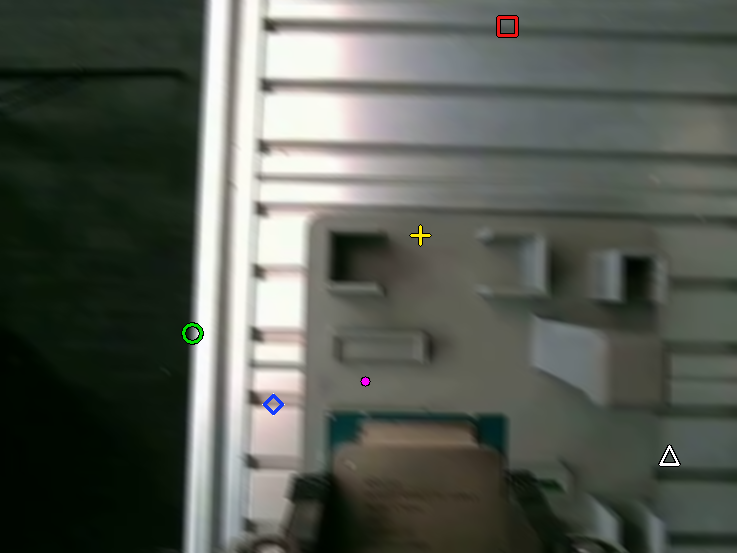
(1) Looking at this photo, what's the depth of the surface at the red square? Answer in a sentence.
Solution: The surface at the red square sits 39.8 cm from the camera.
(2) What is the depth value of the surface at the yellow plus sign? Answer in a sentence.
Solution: The scene depth at the surface at the yellow plus sign is 39.2 cm.
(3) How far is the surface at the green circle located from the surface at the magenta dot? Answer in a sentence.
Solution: The surface at the green circle and the surface at the magenta dot are 92.5 cm apart.
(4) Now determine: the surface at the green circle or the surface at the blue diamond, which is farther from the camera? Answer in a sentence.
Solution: Seen from the camera, of the surface at the green circle and the surface at the blue diamond the further one is the surface at the green circle.
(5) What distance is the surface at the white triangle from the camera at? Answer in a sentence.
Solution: The estimated depth of the surface at the white triangle from the camera is 39.3 cm.
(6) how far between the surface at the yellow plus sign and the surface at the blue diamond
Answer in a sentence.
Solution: A straight line from the surface at the yellow plus sign to the surface at the blue diamond would be 14.2 cm long.
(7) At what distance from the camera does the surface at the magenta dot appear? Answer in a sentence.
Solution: Relative to the camera, the surface at the magenta dot sits at a depth of 39.0 cm.
